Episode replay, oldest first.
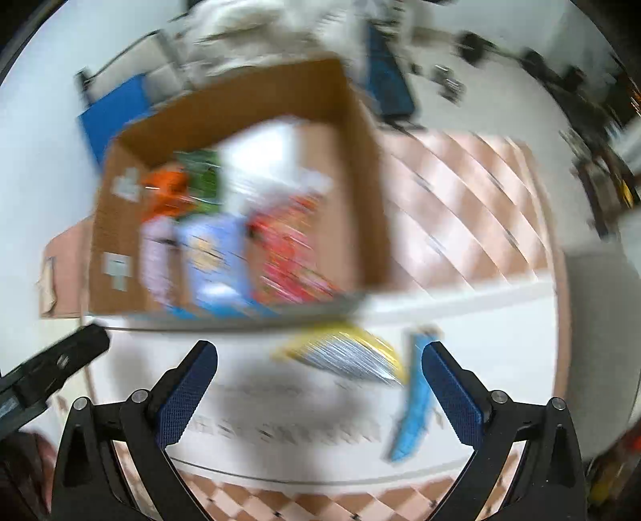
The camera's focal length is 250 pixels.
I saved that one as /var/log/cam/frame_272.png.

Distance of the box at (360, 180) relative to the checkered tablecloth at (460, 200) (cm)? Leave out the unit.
12.0
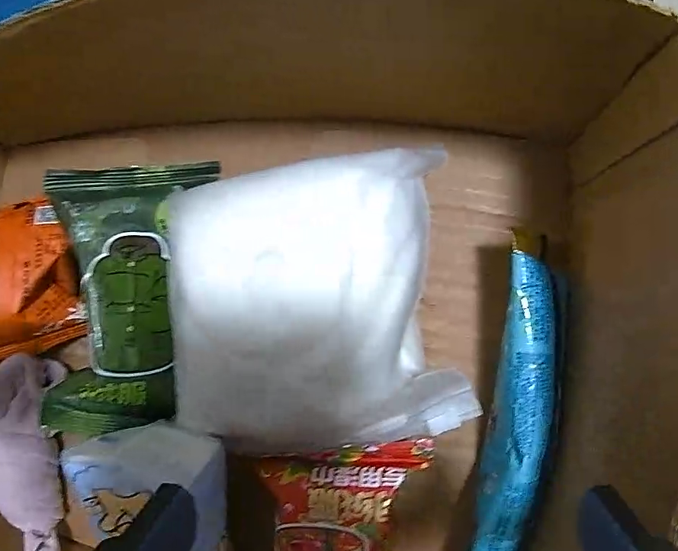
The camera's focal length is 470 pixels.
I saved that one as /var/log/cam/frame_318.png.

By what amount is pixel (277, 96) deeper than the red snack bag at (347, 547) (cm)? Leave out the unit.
3.0
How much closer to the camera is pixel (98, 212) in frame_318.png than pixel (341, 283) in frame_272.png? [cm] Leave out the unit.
6.4
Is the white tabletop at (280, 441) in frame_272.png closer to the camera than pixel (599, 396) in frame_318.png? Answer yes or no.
No.
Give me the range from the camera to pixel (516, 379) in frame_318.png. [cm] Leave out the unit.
15.4
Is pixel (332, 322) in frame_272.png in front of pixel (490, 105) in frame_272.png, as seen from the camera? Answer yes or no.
Yes.
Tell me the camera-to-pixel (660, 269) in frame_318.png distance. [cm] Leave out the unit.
10.8
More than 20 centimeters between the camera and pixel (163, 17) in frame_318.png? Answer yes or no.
No.
